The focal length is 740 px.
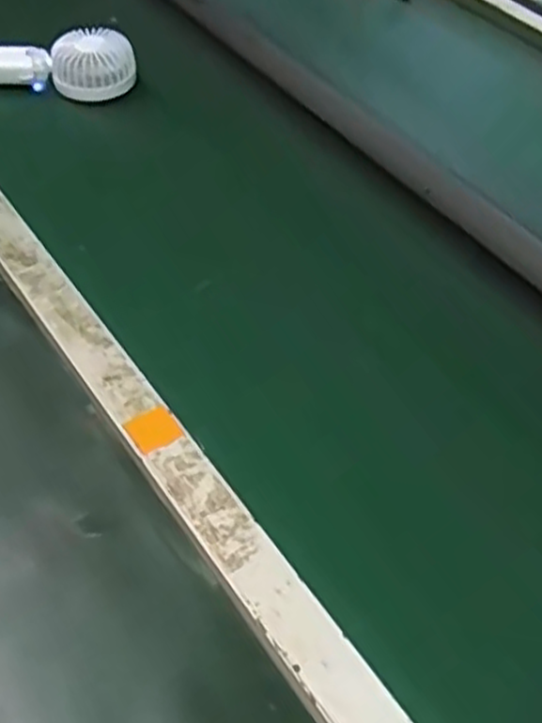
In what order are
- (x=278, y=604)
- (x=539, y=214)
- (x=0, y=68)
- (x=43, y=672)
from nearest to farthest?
(x=43, y=672) → (x=278, y=604) → (x=0, y=68) → (x=539, y=214)

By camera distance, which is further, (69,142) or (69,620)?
(69,142)

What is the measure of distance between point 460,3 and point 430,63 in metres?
0.08

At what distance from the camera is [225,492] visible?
0.48 m

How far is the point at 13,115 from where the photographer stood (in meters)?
0.76

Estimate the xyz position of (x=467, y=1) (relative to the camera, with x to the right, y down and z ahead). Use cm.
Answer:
(25.8, -47.9, 102.1)

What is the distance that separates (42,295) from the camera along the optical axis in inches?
22.58

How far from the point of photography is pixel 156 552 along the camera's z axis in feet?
1.48

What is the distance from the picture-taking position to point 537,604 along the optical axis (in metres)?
0.76

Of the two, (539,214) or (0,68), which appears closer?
(0,68)

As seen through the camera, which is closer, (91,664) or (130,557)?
(91,664)

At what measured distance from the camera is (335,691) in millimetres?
415

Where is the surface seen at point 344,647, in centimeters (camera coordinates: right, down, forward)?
(4.1, 16.3, 43.0)

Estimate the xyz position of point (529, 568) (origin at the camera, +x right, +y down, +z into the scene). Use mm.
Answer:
(253, 205, 763)

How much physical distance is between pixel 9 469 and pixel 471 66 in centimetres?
83.3

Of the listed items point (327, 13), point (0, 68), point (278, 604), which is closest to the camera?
point (278, 604)

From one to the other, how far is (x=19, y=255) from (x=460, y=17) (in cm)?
73.2

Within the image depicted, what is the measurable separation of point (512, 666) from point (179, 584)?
46.5cm

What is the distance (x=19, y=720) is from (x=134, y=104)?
0.62 metres

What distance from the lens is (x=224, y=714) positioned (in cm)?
40.2

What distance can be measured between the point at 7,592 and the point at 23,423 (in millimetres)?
121

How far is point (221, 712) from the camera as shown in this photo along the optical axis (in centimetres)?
40.2

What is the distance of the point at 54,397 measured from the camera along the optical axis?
0.51 metres
